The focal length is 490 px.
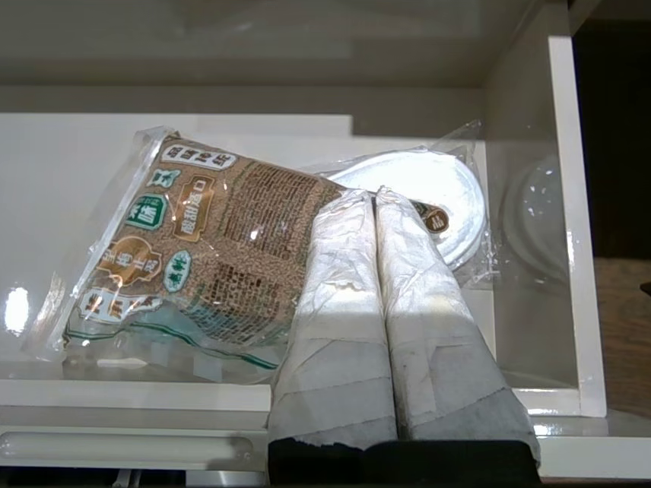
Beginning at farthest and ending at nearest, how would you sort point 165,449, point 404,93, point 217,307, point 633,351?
point 633,351 → point 404,93 → point 217,307 → point 165,449

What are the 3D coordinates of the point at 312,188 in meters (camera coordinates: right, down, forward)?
(-0.008, -0.035, 0.310)

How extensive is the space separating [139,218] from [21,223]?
0.154 m

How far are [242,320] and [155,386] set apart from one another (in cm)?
7.6

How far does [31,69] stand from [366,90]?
283 mm

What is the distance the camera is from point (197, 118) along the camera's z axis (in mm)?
423

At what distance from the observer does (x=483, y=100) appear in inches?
16.50

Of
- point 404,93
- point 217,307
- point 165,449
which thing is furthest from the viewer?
point 404,93

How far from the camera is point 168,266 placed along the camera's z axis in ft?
1.012

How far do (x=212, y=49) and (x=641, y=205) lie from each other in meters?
0.868

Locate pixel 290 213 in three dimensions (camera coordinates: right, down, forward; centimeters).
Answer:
(-2.1, -1.9, 30.7)

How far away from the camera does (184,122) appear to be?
42.3cm

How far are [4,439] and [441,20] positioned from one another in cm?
34.2

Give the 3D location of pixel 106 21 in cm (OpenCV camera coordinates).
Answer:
(-15.5, -15.8, 34.0)

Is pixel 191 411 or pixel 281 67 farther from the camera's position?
pixel 281 67

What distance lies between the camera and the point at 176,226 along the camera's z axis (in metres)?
0.315

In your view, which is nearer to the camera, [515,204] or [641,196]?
[515,204]

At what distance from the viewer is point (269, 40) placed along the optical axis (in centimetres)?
36.5

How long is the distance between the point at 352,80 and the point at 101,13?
19.9 cm

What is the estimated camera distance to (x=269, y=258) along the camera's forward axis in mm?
303

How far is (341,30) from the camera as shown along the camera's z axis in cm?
35.1

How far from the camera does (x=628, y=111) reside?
947 mm

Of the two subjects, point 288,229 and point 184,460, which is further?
point 288,229
